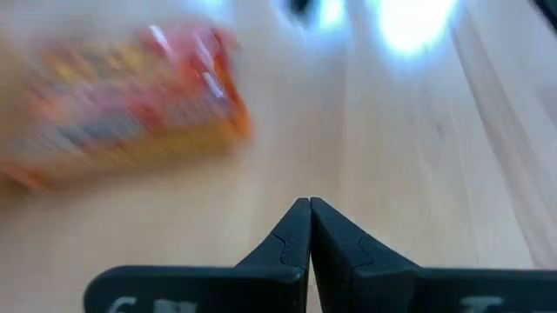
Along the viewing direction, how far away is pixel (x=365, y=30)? Approximately 249 mm.
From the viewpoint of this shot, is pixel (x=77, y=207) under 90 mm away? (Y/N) N.
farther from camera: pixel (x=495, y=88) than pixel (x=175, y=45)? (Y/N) Y.
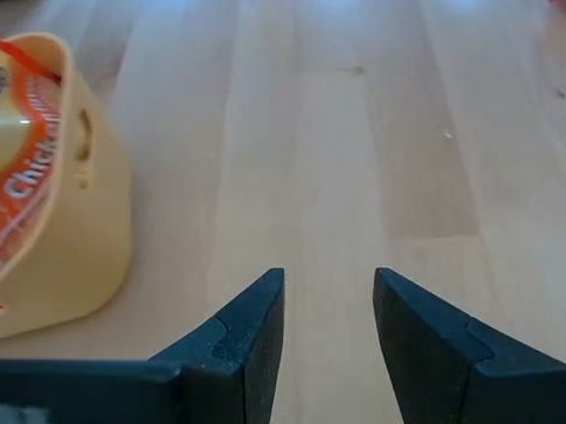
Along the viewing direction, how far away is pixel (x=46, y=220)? Approximately 146 mm.
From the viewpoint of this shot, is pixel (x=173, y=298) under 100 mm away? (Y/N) N.
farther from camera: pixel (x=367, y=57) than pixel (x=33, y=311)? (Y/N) Y.
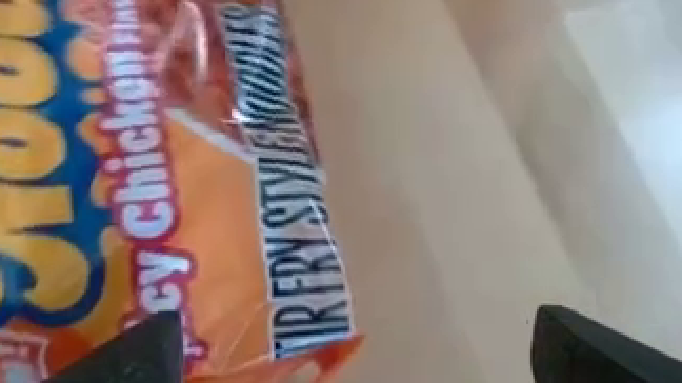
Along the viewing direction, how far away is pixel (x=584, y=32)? Approximately 248 mm.
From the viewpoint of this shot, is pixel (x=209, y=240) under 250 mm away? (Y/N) Y.
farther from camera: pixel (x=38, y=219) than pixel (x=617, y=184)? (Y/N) N.
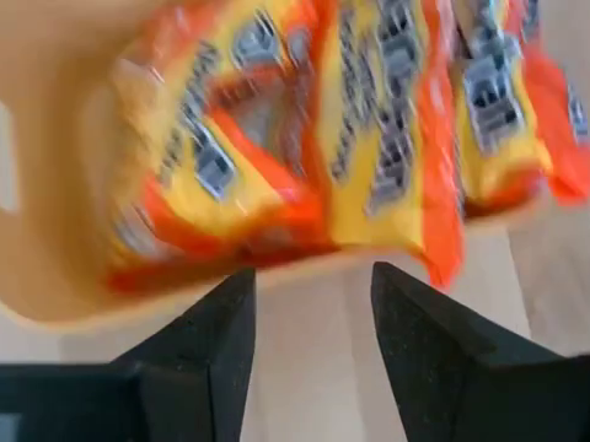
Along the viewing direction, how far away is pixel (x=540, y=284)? Approximately 215 mm.
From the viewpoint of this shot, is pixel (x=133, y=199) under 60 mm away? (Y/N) N.
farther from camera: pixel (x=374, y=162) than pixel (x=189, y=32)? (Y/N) N.
